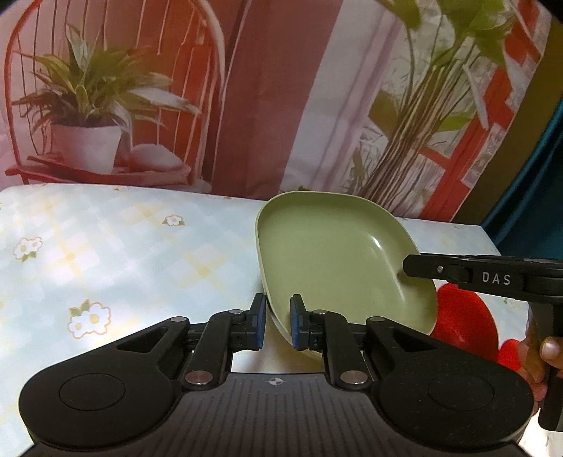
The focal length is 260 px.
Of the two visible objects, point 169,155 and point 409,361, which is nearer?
point 409,361

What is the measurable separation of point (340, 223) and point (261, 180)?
0.705 ft

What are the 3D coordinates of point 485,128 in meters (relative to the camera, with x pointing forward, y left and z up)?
(0.334, -0.377, 0.198)

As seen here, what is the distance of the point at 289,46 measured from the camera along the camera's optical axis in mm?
262

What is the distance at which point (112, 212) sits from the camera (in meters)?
0.278

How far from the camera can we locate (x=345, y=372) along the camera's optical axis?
0.062 metres

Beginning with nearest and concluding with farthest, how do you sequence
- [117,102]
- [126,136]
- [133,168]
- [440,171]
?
[117,102] → [126,136] → [133,168] → [440,171]

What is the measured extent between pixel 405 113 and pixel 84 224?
18.23 inches

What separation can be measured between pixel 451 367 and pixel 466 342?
0.283 meters

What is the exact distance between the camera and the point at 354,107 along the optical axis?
331 mm

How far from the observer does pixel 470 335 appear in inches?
9.59

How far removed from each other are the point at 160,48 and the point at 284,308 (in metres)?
0.328

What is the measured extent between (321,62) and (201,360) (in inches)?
13.55

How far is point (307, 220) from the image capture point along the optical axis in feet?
0.754

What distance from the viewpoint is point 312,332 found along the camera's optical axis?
10.1 cm

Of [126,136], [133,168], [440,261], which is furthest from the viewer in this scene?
[133,168]

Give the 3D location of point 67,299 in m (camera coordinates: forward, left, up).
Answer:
(0.191, 0.203, -0.060)

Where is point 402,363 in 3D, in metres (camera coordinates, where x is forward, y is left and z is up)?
(0.061, -0.035, -0.035)

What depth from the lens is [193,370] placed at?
0.205 feet

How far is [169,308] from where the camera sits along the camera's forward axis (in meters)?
0.221

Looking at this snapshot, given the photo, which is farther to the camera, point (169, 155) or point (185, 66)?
point (169, 155)

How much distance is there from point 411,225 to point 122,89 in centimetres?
50.1
